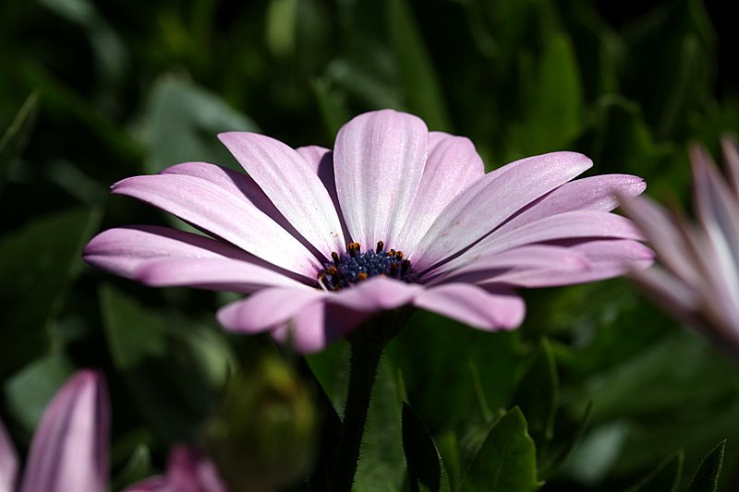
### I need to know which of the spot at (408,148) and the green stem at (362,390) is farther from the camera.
the spot at (408,148)

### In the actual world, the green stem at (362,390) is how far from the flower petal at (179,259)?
2.5 centimetres

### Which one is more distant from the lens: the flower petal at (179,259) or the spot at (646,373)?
the spot at (646,373)

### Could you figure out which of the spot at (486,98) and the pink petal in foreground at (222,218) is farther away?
the spot at (486,98)

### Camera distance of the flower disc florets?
19.4 centimetres

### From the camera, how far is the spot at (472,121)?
28.2 centimetres

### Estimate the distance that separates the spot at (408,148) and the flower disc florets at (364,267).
1.6 centimetres

